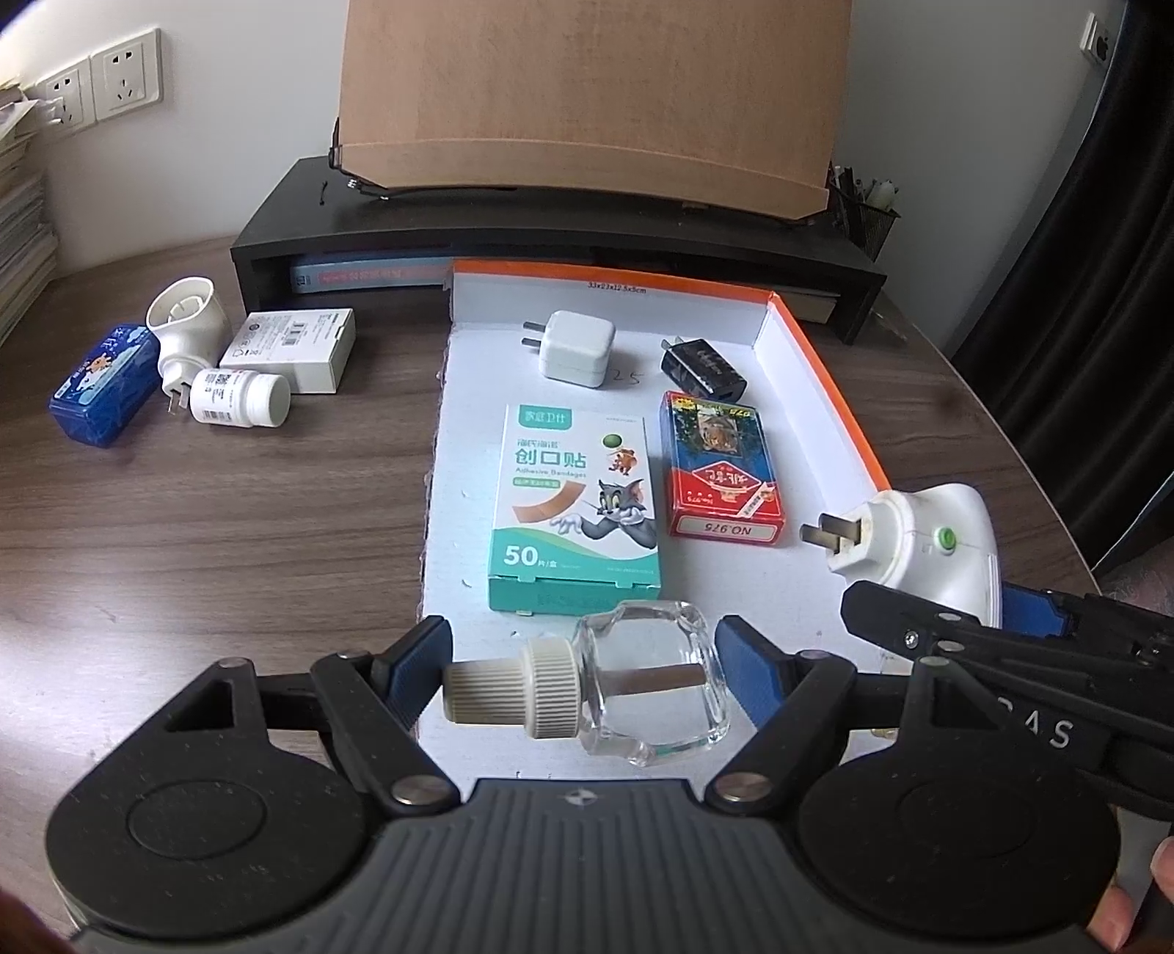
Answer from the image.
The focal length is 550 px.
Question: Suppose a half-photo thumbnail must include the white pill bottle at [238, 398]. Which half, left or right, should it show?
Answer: Left

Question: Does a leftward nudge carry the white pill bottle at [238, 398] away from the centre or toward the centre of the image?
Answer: Away from the centre

